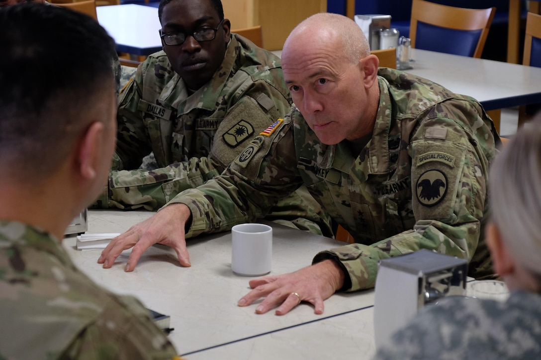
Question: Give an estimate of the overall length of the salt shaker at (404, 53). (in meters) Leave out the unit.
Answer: 0.11

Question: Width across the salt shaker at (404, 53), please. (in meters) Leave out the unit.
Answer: 0.05

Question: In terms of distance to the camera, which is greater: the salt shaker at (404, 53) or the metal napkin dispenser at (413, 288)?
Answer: salt shaker

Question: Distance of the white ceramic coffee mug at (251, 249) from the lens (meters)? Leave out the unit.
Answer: 1.93

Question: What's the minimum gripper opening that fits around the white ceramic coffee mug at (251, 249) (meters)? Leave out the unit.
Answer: 0.07

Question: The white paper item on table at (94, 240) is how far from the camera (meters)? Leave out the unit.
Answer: 2.09

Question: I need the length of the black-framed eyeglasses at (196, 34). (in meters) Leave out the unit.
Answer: 0.14

